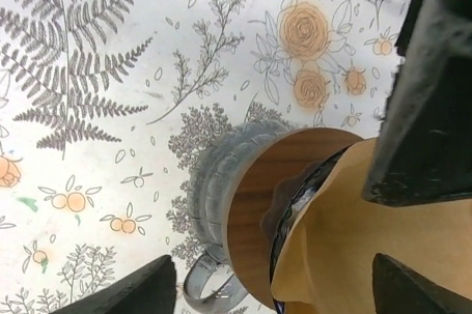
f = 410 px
**Question:** How far does the brown paper coffee filter @ column 444, row 240 sit from the gripper fingertips?
**Answer:** approx. 7.8 cm

**Question:** Project the fingertip-to-metal handle @ column 229, row 292 vector onto the approach axis: how long is it?
**Answer:** approx. 3.0 cm

**Question:** In the left-right direction, how far is the metal handle @ column 229, row 292 from the fingers?
**Answer:** left 2.4 cm

